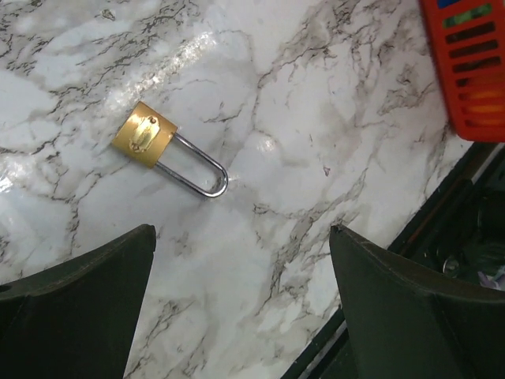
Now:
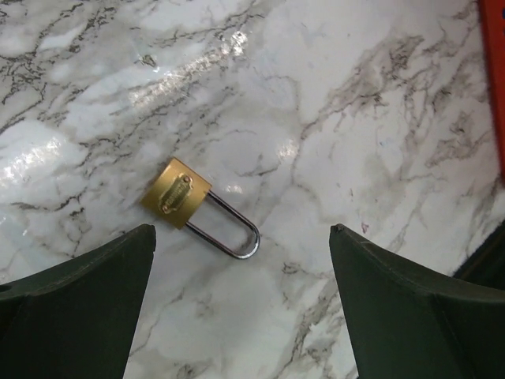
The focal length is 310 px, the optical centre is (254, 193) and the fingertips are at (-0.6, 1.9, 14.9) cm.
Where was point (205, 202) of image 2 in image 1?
[173, 144]
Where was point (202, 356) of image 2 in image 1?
[185, 293]
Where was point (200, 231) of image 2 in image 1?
[171, 172]
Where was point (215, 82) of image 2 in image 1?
[173, 35]
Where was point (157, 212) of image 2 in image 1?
[129, 154]
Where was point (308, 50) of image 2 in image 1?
[257, 6]
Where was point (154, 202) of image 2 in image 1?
[125, 144]
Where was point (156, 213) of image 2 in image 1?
[129, 156]
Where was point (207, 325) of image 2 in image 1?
[186, 263]
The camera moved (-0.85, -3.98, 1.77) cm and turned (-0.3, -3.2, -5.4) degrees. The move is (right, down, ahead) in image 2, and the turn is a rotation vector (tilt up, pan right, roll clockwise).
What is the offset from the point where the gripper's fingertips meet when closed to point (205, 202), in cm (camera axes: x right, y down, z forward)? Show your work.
Match in image 1: (173, 144)
Lens distortion: small
With the camera's turn undone = (173, 144) rotated by (0.3, 3.2, 5.4) degrees = (196, 136)
Shift in y = 136 - 202 = -66 px
Pixels from centre = 136 - 193 = -57 px
Depth = (focal length · move down - pixels from centre · move ahead) / shift = (310 · (-3.98) - (-57) · 1.77) / (-66) = (-1233.8 - (-100.89)) / (-66) = -1132.91 / (-66) = 17.2 cm
Right of the camera = (x - centre x) · depth / focal length = (205 - 254) · 17.2 / 310 = -2.7 cm
Down from the camera = (y - centre y) · depth / focal length = (202 - 193) · 17.2 / 310 = 0.5 cm
Offset = (right, down, depth) - fingertips = (-2.7, 0.5, 17.2) - (-0.6, 1.9, 14.9) = (-2.1, -1.4, 2.3) cm
Between the fingers? no
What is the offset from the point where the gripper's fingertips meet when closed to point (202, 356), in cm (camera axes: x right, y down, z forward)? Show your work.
Match in image 1: (185, 293)
Lens distortion: small
With the camera's turn undone = (185, 293) rotated by (0.3, 3.2, 5.4) degrees = (194, 284)
Shift in y = 284 - 356 = -72 px
Pixels from centre = 284 - 193 = 91 px
Depth = (focal length · move down - pixels from centre · move ahead) / shift = (310 · (-3.98) - 91 · 1.77) / (-72) = (-1233.8 - 161.07) / (-72) = -1394.87 / (-72) = 19.4 cm
Right of the camera ≈ -3.3 cm
Down from the camera ≈ 10.4 cm
Offset = (right, down, depth) - fingertips = (-3.3, 10.4, 19.4) - (-0.6, 1.9, 14.9) = (-2.7, 8.5, 4.5) cm
Between the fingers? no
